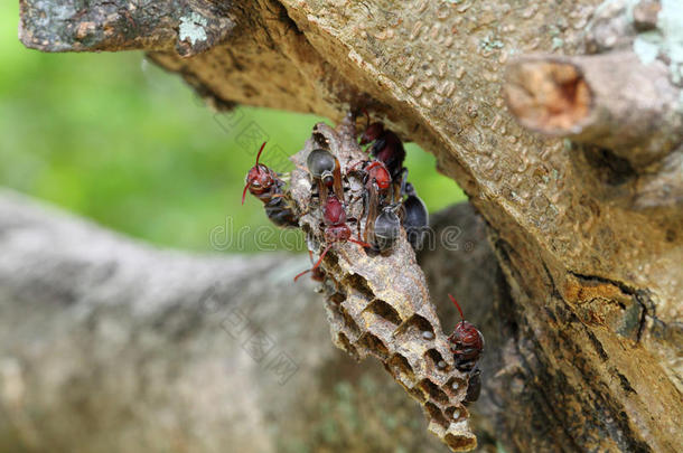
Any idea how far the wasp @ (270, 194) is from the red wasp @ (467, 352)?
34 mm
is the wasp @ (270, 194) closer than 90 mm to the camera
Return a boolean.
False
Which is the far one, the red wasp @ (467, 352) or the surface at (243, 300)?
The surface at (243, 300)
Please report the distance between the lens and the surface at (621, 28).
95 mm
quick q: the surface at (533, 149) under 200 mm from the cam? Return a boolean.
True
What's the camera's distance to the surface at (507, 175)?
111 mm
